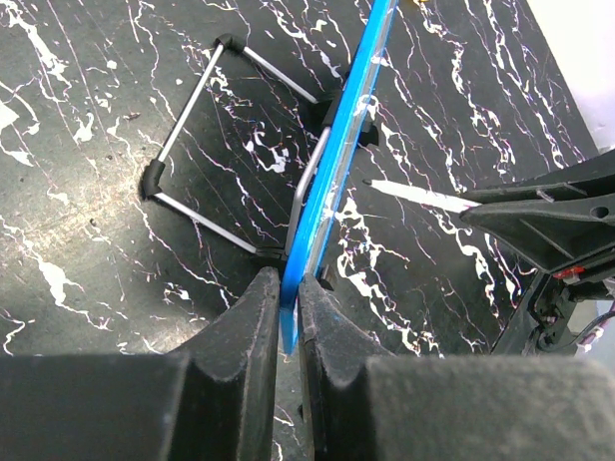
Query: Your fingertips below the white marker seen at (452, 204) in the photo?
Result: yes
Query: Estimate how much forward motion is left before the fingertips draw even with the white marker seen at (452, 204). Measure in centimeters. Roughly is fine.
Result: 12
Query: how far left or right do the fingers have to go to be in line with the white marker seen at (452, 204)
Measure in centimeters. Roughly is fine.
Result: right 11
